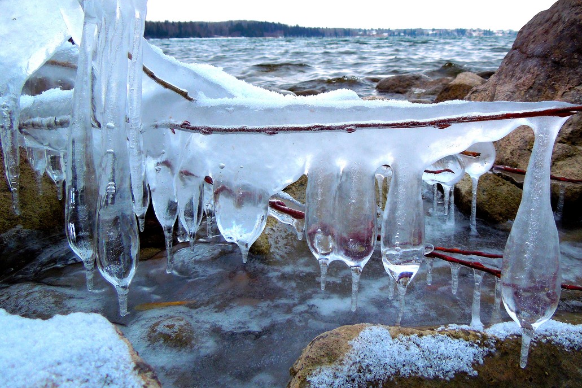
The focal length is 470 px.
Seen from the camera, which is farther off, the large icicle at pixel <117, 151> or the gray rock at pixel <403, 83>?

That would be the gray rock.

